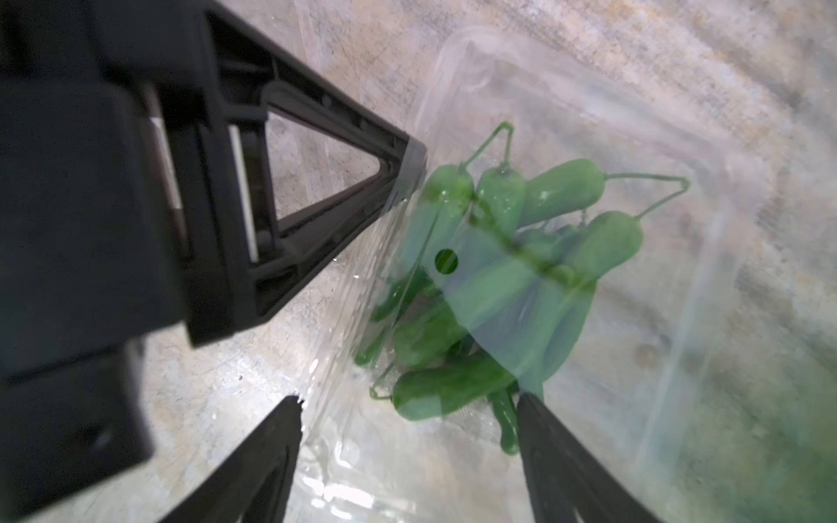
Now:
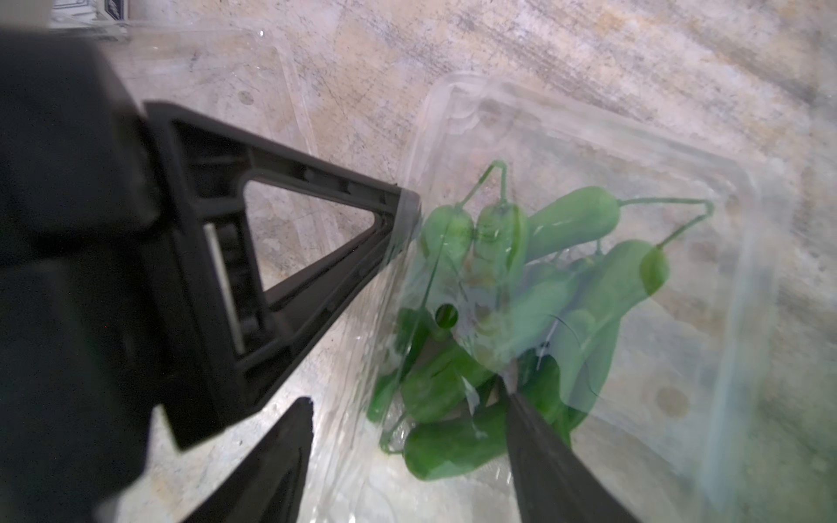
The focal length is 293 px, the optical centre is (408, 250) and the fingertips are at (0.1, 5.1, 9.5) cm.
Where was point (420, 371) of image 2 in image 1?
[410, 320]
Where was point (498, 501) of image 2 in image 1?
[476, 445]
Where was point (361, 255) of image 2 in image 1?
[366, 196]
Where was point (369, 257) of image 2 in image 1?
[374, 198]
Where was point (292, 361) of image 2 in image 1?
[298, 282]
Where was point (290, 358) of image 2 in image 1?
[297, 278]
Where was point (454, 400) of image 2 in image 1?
[443, 347]
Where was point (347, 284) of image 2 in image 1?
[351, 221]
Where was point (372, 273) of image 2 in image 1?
[375, 214]
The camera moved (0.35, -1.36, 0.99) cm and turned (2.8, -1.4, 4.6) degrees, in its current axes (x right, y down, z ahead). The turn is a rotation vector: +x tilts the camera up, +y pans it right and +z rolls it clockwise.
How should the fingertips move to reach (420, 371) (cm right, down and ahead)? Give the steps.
Match in image 1: (410, 320)
Lens distortion: small, but non-square pixels can throw off triangulation
Estimated depth ≈ 12.5 cm
Right of the camera ≈ 0.5 cm
Down from the camera ≈ 4.8 cm
Offset = (right, down, depth) - fingertips = (0.5, 4.8, 12.5) - (0.1, 5.1, 9.5) = (0.4, -0.3, 3.0) cm
Between the fingers? no
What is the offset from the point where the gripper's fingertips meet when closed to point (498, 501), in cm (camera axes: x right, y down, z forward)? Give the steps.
Match in image 1: (476, 445)
Lens distortion: small
With the camera's turn undone = (476, 445) rotated by (-2.8, 1.4, -4.6) degrees = (503, 461)
Disparity in y = 461 - 501 = -40 px
Pixels from centre = 461 - 250 = 211 px
Depth = (focal length × move down - pixels from centre × move ahead) / disparity = (293 × (-1.36) - 211 × 0.99) / (-40) = (-398.48 - 208.89) / (-40) = -607.37 / (-40) = 15.2 cm
Right of the camera ≈ 4.7 cm
Down from the camera ≈ 12.2 cm
Offset = (right, down, depth) - fingertips = (4.7, 12.2, 15.2) - (0.1, 5.1, 9.5) = (4.6, 7.1, 5.7) cm
Between the fingers? no
